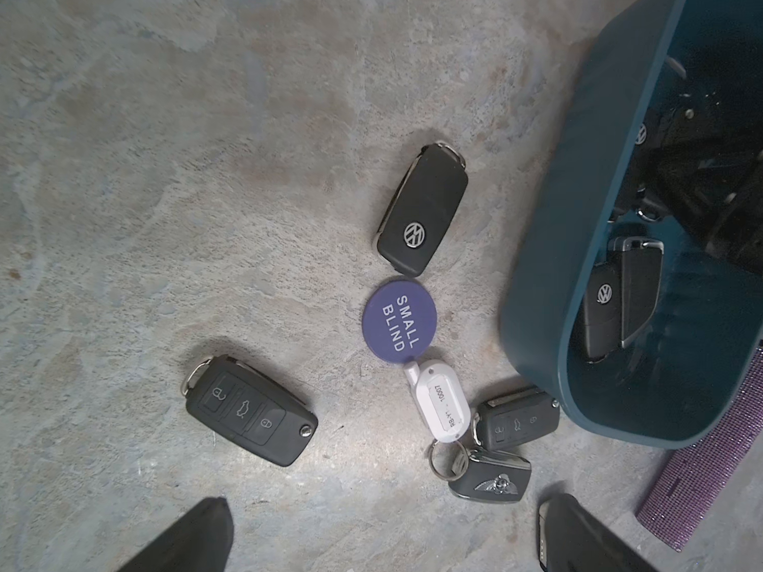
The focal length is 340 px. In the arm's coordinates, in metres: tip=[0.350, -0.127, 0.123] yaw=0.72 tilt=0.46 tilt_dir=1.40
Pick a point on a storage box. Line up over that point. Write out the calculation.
Storage box: at (560, 271)
Spot straight below the gripper: (321, 375)
Error right in the picture: about 0.120 m
Error up in the picture: about 0.056 m
Picture right, in the arm's axes = (cos(yaw), sin(yaw)) = (cos(0.72), sin(0.72)) = (0.752, 0.659)
Picture up, in the arm's axes = (-sin(yaw), cos(yaw)) = (-0.659, 0.752)
Move = error right * picture right + error up * picture up = 0.120 * (0.752, 0.659) + 0.056 * (-0.659, 0.752) = (0.053, 0.121) m
New position = tip + move = (0.350, -0.127) + (0.053, 0.121) = (0.403, -0.006) m
Distance to move = sqrt(0.053^2 + 0.121^2) = 0.132 m
Lined up before moving (within 0.02 m)? 0.132 >= 0.02, so no
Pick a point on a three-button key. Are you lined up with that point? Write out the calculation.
Three-button key: at (249, 414)
Spot straight below the gripper: (321, 375)
Error right in the picture: about -0.038 m
Error up in the picture: about -0.007 m
Picture right, in the arm's axes = (cos(yaw), sin(yaw)) = (cos(0.72), sin(0.72)) = (0.752, 0.659)
Picture up, in the arm's axes = (-sin(yaw), cos(yaw)) = (-0.659, 0.752)
Move = error right * picture right + error up * picture up = -0.038 * (0.752, 0.659) + (-0.007) * (-0.659, 0.752) = (-0.024, -0.030) m
New position = tip + move = (0.350, -0.127) + (-0.024, -0.030) = (0.326, -0.157) m
Distance to move = sqrt((-0.024)^2 + (-0.030)^2) = 0.038 m
Lined up (within 0.02 m)? 0.038 >= 0.02, so no
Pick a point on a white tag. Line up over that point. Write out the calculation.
White tag: at (440, 404)
Spot straight below the gripper: (321, 375)
Error right in the picture: about 0.070 m
Error up in the picture: about -0.022 m
Picture right, in the arm's axes = (cos(yaw), sin(yaw)) = (cos(0.72), sin(0.72)) = (0.752, 0.659)
Picture up, in the arm's axes = (-sin(yaw), cos(yaw)) = (-0.659, 0.752)
Move = error right * picture right + error up * picture up = 0.070 * (0.752, 0.659) + (-0.022) * (-0.659, 0.752) = (0.067, 0.030) m
New position = tip + move = (0.350, -0.127) + (0.067, 0.030) = (0.417, -0.097) m
Distance to move = sqrt(0.067^2 + 0.030^2) = 0.073 m
Lined up before moving (within 0.02 m)? 0.073 >= 0.02, so no
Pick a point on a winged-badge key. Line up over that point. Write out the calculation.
Winged-badge key: at (494, 477)
Spot straight below the gripper: (321, 375)
Error right in the picture: about 0.111 m
Error up in the picture: about -0.076 m
Picture right, in the arm's axes = (cos(yaw), sin(yaw)) = (cos(0.72), sin(0.72)) = (0.752, 0.659)
Picture up, in the arm's axes = (-sin(yaw), cos(yaw)) = (-0.659, 0.752)
Move = error right * picture right + error up * picture up = 0.111 * (0.752, 0.659) + (-0.076) * (-0.659, 0.752) = (0.134, 0.016) m
New position = tip + move = (0.350, -0.127) + (0.134, 0.016) = (0.484, -0.111) m
Distance to move = sqrt(0.134^2 + 0.016^2) = 0.135 m
Lined up before moving (within 0.02 m)? 0.135 >= 0.02, so no
